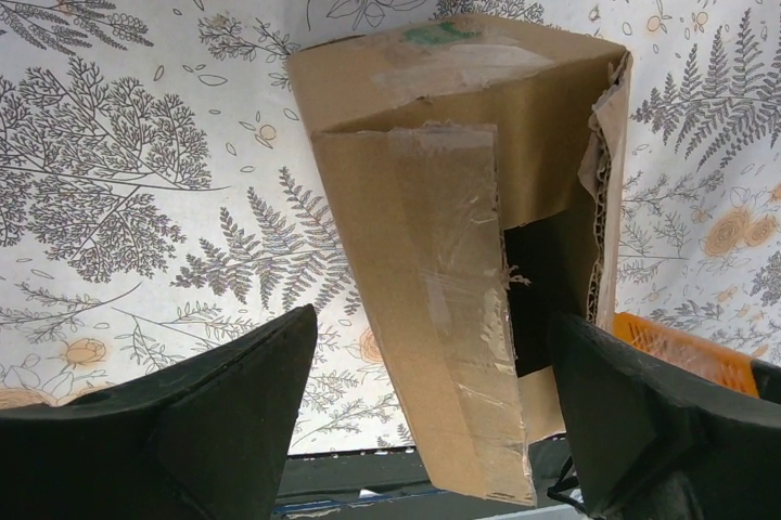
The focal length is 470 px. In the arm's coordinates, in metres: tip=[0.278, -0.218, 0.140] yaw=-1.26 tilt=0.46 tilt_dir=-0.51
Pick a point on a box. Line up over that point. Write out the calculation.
Box: at (463, 108)
Going straight down, the gripper lands at: (429, 323)
Error right in the image ~ 0.011 m
Error up in the image ~ 0.066 m
Image right, in the arm's axes = (cos(yaw), sin(yaw)) = (cos(-1.26), sin(-1.26)) = (0.306, -0.952)
Image up, in the arm's axes = (-sin(yaw), cos(yaw)) = (0.952, 0.306)
Move = error right * image right + error up * image up = 0.011 * (0.306, -0.952) + 0.066 * (0.952, 0.306) = (0.066, 0.010) m
Target = tip + move = (0.278, -0.218) + (0.066, 0.010) = (0.344, -0.208) m
Distance to move = sqrt(0.066**2 + 0.010**2) = 0.067 m
Lined up to begin with (within 0.02 m)? 0.067 >= 0.02, so no
